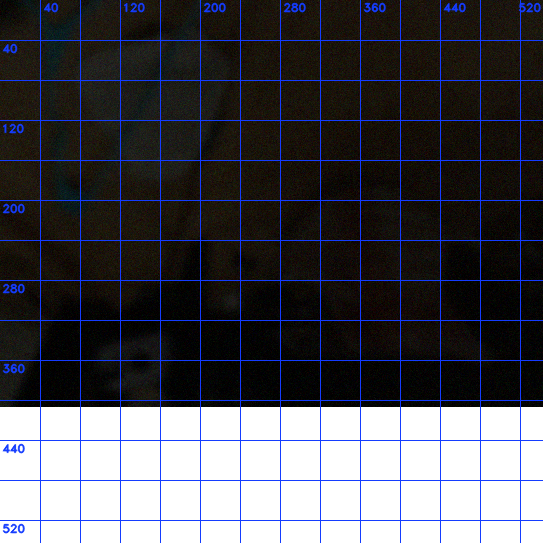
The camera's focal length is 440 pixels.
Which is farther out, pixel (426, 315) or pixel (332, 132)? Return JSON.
{"result": "pixel (332, 132)"}

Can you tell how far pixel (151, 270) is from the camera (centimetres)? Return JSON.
{"result_cm": 71.6}

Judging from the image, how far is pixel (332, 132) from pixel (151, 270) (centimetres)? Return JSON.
{"result_cm": 37.1}

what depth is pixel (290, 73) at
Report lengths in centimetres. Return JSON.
{"result_cm": 55.2}

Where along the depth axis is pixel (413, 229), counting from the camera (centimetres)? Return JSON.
{"result_cm": 57.3}

